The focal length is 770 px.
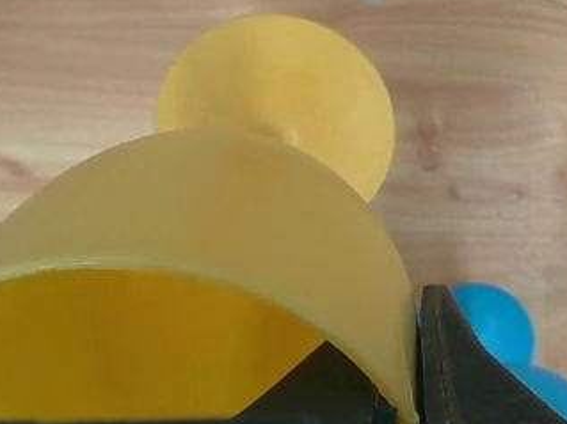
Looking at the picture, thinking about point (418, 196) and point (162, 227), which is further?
point (418, 196)

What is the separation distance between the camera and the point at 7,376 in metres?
0.140

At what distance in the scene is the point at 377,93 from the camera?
0.773 feet

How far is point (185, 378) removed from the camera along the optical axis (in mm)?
165

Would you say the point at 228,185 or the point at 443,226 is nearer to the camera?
the point at 228,185

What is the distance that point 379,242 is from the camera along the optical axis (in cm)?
13.0

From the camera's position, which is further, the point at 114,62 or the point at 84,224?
the point at 114,62

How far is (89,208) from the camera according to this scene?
10.6 cm

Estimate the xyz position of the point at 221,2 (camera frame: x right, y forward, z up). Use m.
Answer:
(-0.030, 0.389, 0.104)

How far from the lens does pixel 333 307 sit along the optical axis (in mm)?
95

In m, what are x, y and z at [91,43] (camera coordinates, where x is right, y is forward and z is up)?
(-0.092, 0.396, 0.083)

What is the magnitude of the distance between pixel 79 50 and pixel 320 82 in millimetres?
203

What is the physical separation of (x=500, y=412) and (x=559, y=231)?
0.357m

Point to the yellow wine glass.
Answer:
(180, 272)

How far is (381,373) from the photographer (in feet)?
0.289

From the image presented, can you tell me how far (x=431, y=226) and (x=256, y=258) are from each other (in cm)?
32.4

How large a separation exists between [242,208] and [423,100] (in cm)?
30.1

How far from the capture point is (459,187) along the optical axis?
0.406 metres
